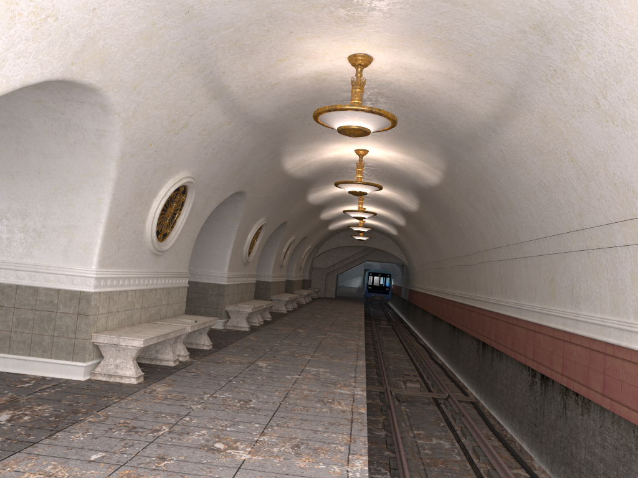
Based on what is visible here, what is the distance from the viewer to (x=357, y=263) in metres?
32.9

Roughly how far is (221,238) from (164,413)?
7258 mm

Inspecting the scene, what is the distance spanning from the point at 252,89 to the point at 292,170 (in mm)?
5035

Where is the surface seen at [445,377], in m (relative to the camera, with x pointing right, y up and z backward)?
(3.34, -3.65, -14.53)

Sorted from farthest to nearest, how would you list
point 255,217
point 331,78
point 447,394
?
point 255,217 > point 447,394 > point 331,78

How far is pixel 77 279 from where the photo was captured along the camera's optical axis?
617cm

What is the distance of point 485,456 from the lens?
7.78m

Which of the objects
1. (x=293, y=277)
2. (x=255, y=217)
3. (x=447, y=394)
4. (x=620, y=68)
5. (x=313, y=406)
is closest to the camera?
(x=620, y=68)

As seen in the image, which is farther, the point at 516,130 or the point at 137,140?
the point at 516,130

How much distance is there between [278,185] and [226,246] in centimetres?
178

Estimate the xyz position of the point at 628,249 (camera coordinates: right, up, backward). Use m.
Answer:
(2.97, -0.10, -5.30)

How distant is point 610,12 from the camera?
3.84 m

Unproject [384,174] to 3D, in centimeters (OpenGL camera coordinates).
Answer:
(160, 159, -1361)

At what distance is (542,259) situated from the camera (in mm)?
7851

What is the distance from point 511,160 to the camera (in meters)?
7.36

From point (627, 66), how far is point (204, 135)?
5.00 metres

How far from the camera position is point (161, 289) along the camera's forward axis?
8.26m

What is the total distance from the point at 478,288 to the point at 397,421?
4.31 meters

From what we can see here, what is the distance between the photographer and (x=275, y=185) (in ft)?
40.2

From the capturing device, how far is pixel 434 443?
29.1 feet

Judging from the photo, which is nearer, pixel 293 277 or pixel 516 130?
pixel 516 130

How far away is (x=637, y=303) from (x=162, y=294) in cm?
619

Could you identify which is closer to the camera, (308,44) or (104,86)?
(104,86)
